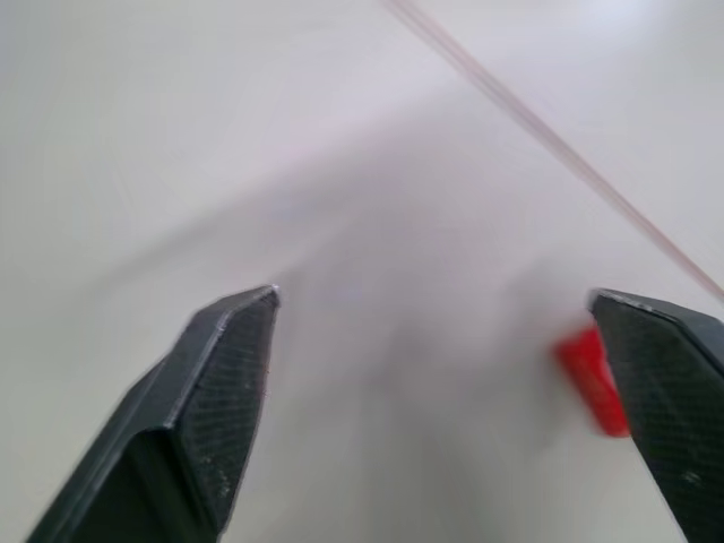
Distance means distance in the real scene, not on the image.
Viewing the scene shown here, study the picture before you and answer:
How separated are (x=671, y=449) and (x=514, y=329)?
6.6 cm

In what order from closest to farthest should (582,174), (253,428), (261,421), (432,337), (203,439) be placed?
(203,439)
(253,428)
(261,421)
(432,337)
(582,174)

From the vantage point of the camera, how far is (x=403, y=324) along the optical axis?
0.442 ft

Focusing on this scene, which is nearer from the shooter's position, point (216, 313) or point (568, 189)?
point (216, 313)

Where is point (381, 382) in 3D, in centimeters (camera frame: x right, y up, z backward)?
(0.7, -3.1, -12.5)

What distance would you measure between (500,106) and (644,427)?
5.35 inches

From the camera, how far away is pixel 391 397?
0.124 metres

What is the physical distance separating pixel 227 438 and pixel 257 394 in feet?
0.049

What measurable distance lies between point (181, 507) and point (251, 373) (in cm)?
2.6

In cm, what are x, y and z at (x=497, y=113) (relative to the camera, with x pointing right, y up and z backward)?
(5.6, 6.2, -17.7)

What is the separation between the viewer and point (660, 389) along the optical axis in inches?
2.96

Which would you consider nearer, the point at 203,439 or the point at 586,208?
the point at 203,439

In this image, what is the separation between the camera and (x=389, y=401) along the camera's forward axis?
12.3 centimetres

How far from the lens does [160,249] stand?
0.136m

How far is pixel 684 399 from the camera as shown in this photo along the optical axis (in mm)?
69

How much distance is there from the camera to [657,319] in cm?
7.6

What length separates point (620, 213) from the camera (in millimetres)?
164
